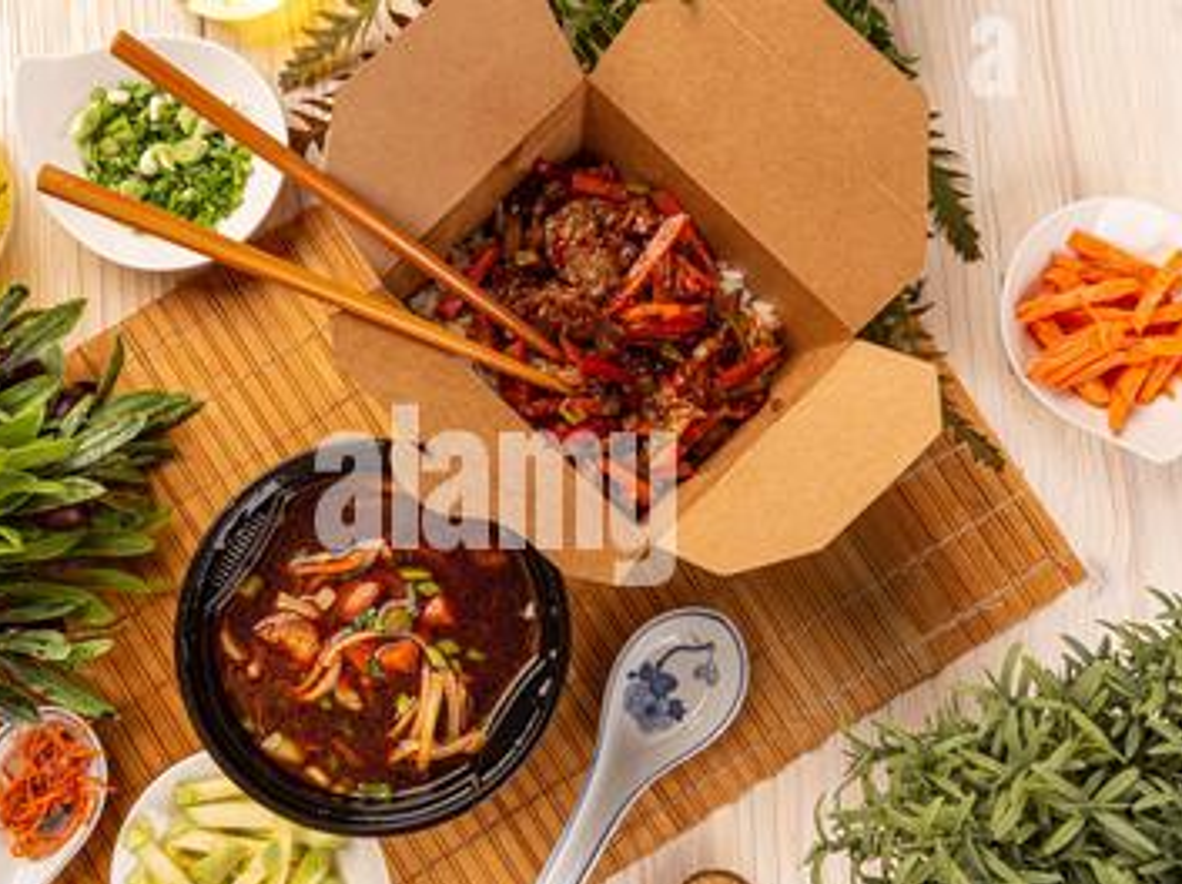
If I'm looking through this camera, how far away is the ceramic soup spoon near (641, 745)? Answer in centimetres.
87.2
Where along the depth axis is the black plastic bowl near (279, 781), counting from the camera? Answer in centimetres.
83.3
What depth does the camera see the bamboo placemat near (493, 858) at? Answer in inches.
35.0
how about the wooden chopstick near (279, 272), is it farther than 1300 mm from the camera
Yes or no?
No
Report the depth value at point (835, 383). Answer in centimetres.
79.1
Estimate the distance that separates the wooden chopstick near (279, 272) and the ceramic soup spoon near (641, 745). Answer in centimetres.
23.8
